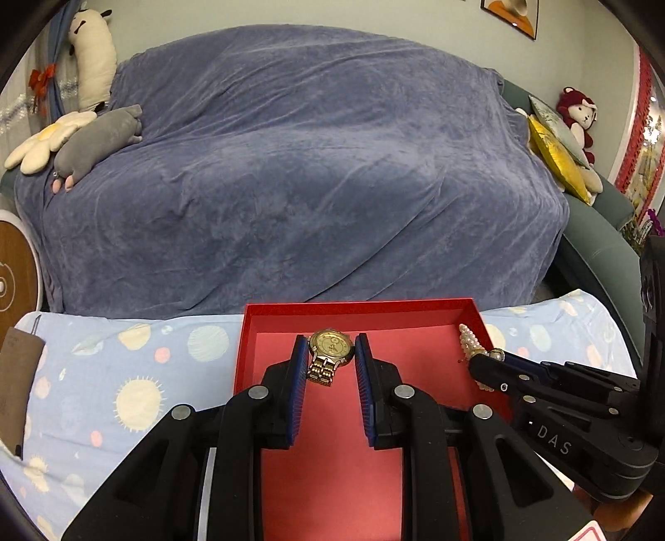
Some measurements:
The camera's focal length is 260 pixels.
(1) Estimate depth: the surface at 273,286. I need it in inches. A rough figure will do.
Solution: Approx. 28 inches.
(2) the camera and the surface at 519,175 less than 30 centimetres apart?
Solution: No.
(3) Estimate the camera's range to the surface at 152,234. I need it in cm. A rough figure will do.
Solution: Approx. 59 centimetres.
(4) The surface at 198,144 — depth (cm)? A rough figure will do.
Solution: Approx. 67 centimetres.
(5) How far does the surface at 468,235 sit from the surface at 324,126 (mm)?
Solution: Approx. 591 millimetres.
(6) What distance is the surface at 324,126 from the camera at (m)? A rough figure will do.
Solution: Approx. 0.77 metres.
